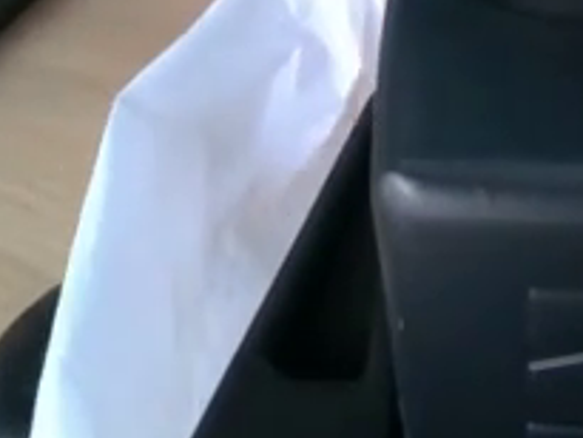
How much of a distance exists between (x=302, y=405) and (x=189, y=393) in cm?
9.5

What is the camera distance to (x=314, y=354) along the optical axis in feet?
0.288

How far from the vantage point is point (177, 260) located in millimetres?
182

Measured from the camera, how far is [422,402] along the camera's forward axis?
0.225ft

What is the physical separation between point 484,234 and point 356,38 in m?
0.148

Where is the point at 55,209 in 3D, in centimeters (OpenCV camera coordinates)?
(-8.2, -0.4, 36.7)

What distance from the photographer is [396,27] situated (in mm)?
67

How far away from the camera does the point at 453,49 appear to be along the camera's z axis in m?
0.063

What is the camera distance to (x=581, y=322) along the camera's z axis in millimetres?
60

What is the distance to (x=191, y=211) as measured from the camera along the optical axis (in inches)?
7.34

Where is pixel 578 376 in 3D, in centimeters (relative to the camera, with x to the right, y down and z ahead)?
(2.0, 1.1, 6.4)

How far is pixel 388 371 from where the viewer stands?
83 millimetres

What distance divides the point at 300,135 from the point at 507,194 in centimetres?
15.1

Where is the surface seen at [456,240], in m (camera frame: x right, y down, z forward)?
(0.010, 0.001, 0.057)

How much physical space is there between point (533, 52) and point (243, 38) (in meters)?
0.135

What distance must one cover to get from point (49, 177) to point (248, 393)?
312 mm

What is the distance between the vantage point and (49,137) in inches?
15.88
